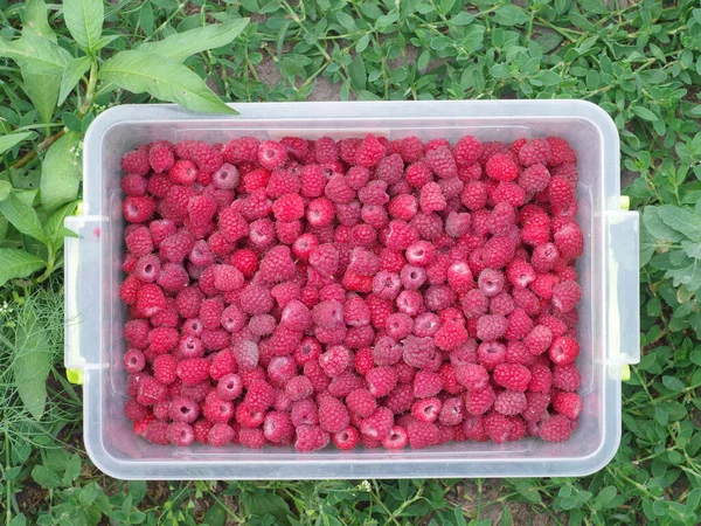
The pile of raspberries sits 773 millimeters from the camera.
The distance between the lens and the green leaf at x=161, y=81 is 744 millimeters.
Point x=303, y=293 lies at roughly 766 millimeters from the camera.
The z-distance from the camera to the container handle at x=83, y=293 is 753 millimeters.
By my estimate, point x=330, y=145 is 775 millimeters from the camera.
Along the camera's viewing axis, point x=223, y=278 is 764 millimeters out.
